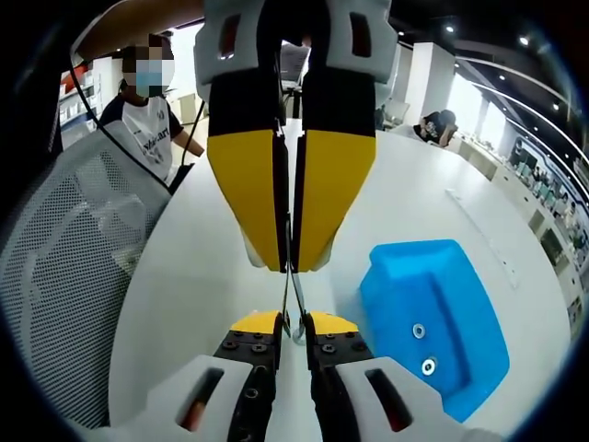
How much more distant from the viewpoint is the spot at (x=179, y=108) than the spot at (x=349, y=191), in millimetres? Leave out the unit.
2752
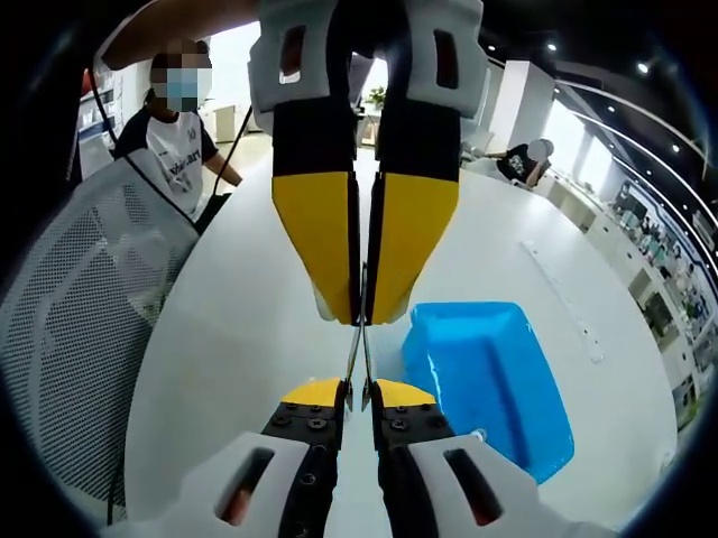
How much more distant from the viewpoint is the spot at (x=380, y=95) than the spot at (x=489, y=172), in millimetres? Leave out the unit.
599
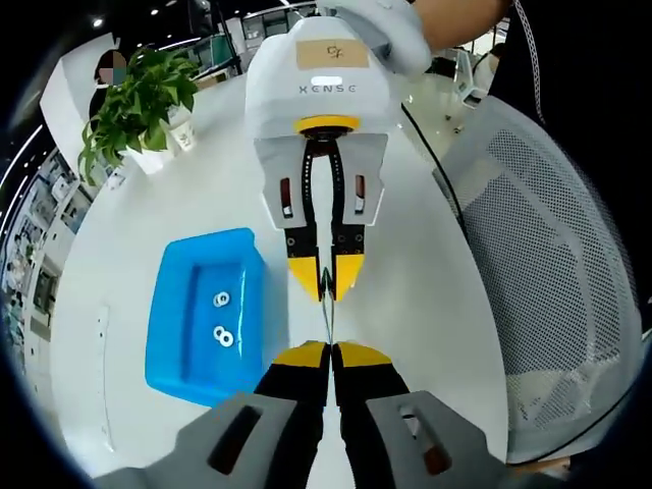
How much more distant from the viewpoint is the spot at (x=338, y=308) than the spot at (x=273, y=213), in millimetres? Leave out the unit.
64
